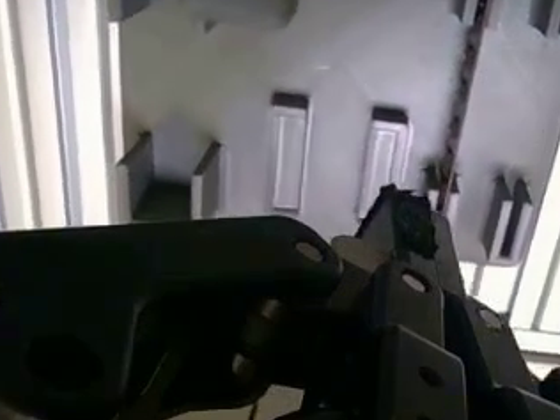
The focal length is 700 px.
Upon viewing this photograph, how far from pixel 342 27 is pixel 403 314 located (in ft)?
0.764

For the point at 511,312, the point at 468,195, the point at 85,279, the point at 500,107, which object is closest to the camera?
the point at 85,279

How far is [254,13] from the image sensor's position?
185 mm

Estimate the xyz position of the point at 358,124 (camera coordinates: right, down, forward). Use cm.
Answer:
(3.8, -4.0, 33.5)

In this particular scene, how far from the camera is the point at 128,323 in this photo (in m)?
0.081

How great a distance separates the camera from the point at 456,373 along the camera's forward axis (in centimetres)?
9.2

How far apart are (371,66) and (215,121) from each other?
0.257 feet

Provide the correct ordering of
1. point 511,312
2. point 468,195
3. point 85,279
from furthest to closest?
point 511,312, point 468,195, point 85,279

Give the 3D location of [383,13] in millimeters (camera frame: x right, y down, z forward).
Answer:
(46, -86, 312)

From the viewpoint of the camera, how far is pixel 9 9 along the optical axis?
0.343m

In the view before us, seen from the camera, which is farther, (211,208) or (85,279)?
(211,208)

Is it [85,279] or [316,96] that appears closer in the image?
[85,279]

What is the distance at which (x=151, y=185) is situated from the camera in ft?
1.172

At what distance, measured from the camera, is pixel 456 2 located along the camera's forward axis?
306 mm

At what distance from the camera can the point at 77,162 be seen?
0.373 meters

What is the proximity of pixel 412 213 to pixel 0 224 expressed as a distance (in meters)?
0.301

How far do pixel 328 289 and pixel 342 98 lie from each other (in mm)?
233

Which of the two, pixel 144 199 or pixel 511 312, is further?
pixel 511 312

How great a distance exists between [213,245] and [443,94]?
0.245m

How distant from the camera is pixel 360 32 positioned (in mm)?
317

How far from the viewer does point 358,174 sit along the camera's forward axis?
346 millimetres

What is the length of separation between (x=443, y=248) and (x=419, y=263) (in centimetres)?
1.4

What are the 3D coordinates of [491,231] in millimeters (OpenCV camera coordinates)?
(104, 10, 334)
